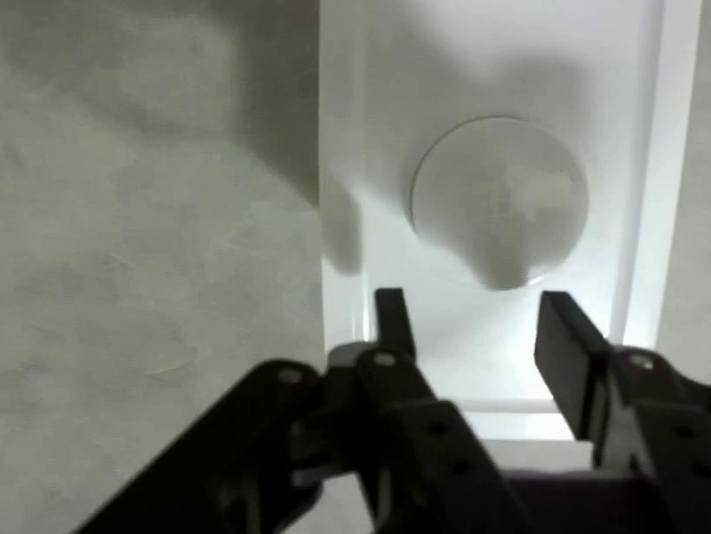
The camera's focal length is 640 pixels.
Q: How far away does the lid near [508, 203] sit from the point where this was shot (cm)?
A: 17.6
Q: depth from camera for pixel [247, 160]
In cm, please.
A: 36.2
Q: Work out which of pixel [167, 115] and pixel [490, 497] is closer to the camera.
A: pixel [490, 497]
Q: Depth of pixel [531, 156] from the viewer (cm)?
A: 17.3
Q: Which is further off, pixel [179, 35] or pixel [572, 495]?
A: pixel [179, 35]
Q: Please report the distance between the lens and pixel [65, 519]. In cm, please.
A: 44.3
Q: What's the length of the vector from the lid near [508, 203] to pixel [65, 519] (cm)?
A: 40.8
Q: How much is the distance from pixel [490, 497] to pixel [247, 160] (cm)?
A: 30.6
